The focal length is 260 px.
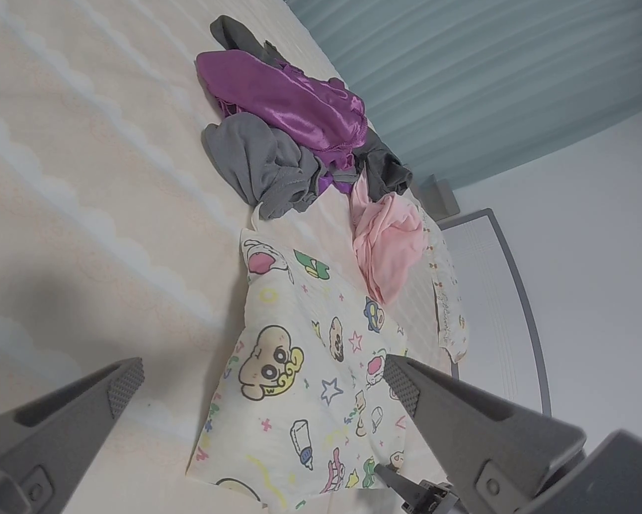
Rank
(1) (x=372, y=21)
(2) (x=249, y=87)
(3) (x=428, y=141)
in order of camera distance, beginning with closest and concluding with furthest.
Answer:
(2) (x=249, y=87) → (1) (x=372, y=21) → (3) (x=428, y=141)

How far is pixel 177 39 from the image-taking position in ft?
0.66

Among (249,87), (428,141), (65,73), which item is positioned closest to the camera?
(65,73)

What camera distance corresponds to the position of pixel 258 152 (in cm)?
20.5

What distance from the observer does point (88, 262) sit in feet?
0.34

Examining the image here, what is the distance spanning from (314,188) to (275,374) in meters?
0.22

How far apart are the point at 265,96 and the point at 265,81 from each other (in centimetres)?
1.4

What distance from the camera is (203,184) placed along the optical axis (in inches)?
7.55

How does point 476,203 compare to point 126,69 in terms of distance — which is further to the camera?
point 476,203

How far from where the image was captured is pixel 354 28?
102.1cm

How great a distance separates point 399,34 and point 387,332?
1433 mm

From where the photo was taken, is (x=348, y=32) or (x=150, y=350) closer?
(x=150, y=350)

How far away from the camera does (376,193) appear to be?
491mm

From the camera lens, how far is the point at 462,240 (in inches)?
62.55

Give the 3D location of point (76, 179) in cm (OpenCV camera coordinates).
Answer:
(-14.0, -4.4, 10.2)

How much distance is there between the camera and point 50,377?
0.239 feet

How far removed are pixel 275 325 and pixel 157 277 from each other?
0.271 feet

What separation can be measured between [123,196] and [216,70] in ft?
0.58

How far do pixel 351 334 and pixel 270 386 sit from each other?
143 millimetres

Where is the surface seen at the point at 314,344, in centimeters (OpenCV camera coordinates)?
(-0.4, 6.5, 19.0)

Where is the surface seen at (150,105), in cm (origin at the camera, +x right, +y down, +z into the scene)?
(-13.5, -12.6, 15.8)

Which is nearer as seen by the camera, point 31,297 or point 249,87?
point 31,297

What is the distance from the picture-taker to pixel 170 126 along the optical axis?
0.567ft
